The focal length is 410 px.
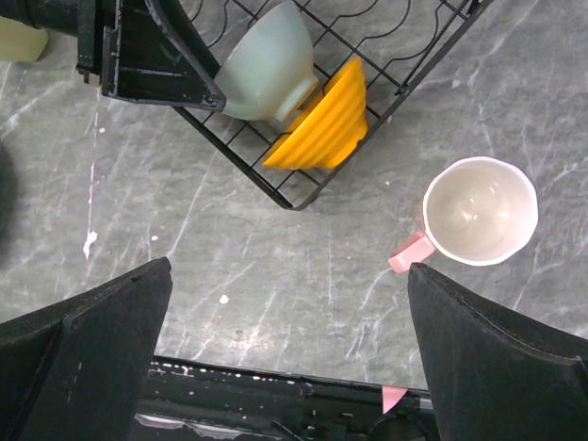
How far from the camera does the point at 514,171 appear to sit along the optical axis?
0.30 m

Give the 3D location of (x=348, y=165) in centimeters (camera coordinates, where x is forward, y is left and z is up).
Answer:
(43.2, -5.7, 5.8)

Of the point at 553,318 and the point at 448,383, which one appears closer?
the point at 448,383

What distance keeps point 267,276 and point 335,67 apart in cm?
23.6

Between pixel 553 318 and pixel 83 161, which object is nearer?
pixel 553 318

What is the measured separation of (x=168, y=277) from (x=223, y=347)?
1.075 ft

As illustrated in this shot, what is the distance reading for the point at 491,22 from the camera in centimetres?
40.8

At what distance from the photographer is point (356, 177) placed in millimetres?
431

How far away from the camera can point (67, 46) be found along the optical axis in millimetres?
489

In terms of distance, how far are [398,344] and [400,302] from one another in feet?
0.15

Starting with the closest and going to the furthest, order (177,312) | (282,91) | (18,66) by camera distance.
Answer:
(282,91)
(177,312)
(18,66)

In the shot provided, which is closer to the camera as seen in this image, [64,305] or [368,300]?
[64,305]

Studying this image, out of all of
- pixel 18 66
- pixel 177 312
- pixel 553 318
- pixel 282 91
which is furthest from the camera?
pixel 18 66

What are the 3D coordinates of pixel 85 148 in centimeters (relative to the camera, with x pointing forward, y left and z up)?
(48.5, 24.6, 8.5)

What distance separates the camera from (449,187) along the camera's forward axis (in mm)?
347

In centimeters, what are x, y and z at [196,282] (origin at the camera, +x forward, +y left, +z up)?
(46.1, 10.9, -6.9)

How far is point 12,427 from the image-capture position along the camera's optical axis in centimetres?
7.1

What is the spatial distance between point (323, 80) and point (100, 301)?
375mm

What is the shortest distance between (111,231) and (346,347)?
11.73 inches

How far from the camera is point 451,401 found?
104 millimetres

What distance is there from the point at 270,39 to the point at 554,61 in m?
0.29

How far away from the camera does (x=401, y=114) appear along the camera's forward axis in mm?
423

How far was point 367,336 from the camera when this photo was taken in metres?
0.43
